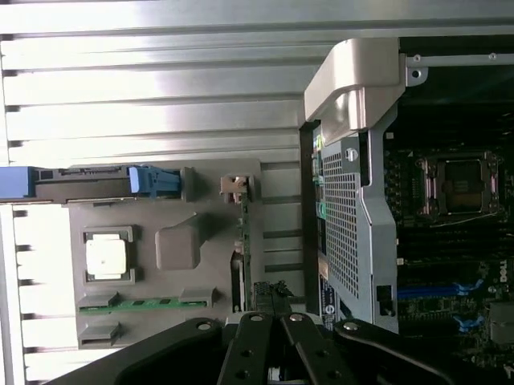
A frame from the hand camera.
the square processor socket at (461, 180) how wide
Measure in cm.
I'd estimate 8.4 centimeters.
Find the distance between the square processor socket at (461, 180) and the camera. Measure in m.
Estimated at 0.352 meters.
